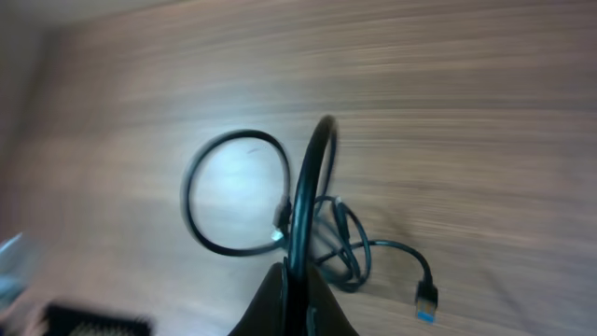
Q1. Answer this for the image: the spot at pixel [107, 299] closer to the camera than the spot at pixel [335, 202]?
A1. no

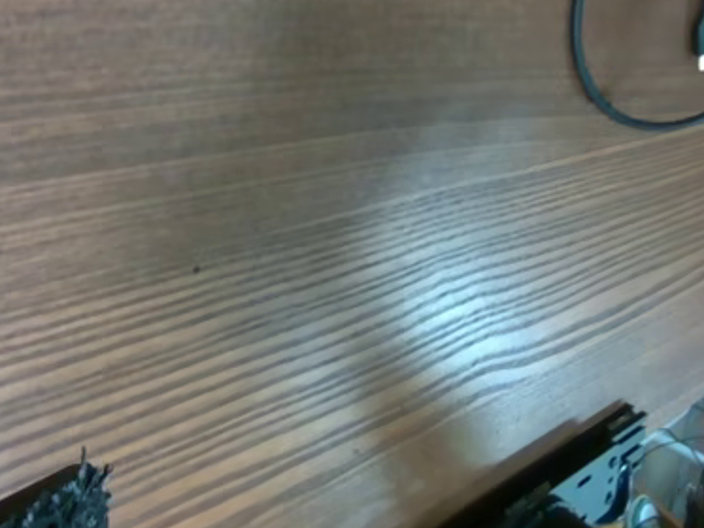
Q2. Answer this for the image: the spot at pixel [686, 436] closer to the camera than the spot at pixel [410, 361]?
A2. no

